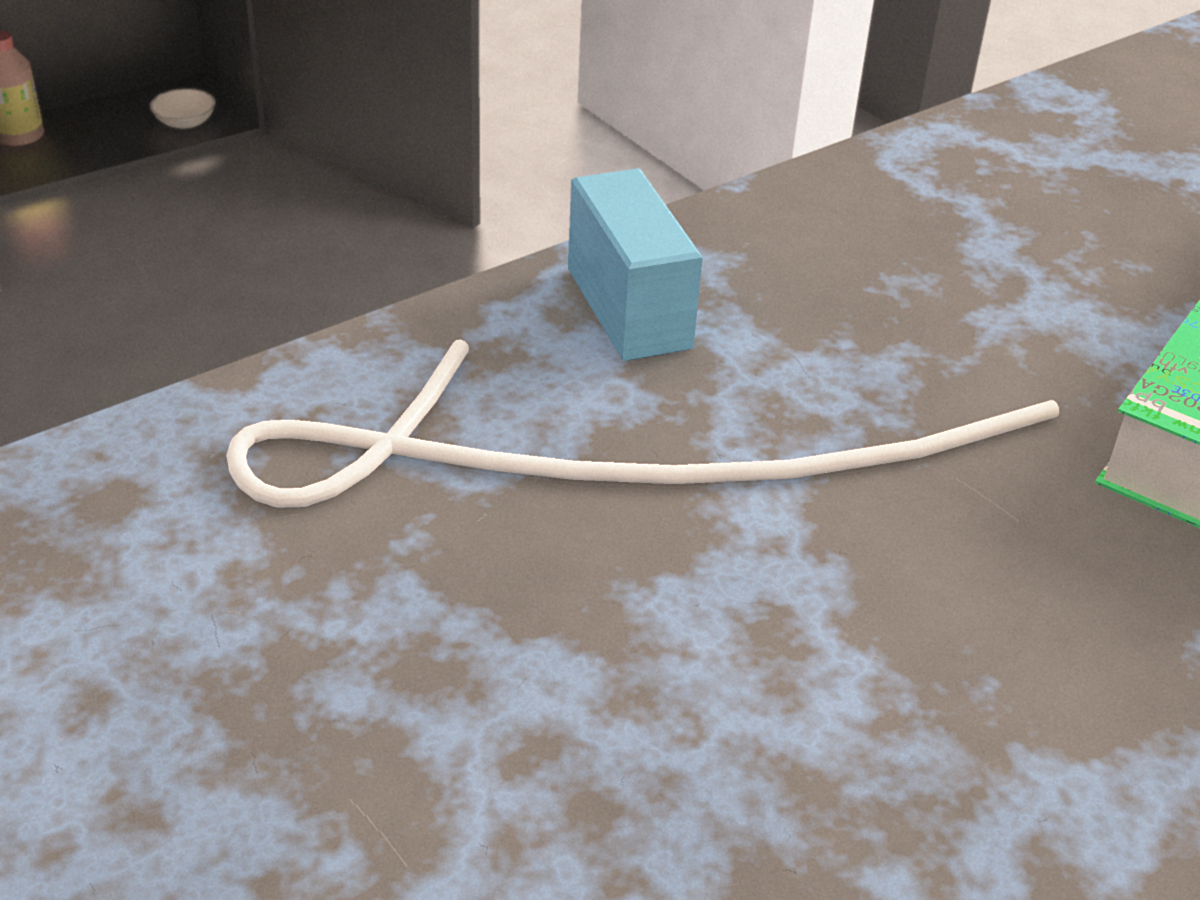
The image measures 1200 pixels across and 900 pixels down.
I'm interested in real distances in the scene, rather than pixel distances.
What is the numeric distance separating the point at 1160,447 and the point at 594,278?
161 millimetres

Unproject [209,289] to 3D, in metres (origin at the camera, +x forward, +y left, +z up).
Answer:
(1.821, 0.446, 0.183)

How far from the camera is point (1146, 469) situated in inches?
16.07

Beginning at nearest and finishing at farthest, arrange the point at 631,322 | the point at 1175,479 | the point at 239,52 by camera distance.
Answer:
1. the point at 1175,479
2. the point at 631,322
3. the point at 239,52

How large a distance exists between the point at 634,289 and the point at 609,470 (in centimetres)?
5.6

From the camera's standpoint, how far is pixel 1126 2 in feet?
8.309

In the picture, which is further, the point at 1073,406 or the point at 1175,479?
the point at 1073,406

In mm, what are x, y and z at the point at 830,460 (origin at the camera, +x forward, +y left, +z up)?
(413, -60, -3)

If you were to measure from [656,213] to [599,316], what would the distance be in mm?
35

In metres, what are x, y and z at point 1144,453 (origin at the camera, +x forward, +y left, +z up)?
(0.406, -0.139, -0.001)

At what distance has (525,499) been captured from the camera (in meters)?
0.403

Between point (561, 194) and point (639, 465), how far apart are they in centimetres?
163.9

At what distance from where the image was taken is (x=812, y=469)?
412mm

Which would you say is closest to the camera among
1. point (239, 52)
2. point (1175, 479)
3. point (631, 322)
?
point (1175, 479)

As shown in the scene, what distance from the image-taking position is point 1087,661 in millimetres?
369

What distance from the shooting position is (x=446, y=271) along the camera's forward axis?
187.0 cm

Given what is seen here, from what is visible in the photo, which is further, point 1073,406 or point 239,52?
point 239,52

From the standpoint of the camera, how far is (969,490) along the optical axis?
413mm

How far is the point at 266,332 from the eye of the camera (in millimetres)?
1763

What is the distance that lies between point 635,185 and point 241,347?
1.344 m

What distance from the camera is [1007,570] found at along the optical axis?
0.391 meters

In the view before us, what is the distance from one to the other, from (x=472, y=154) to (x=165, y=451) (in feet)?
4.927

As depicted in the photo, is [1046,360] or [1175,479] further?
[1046,360]
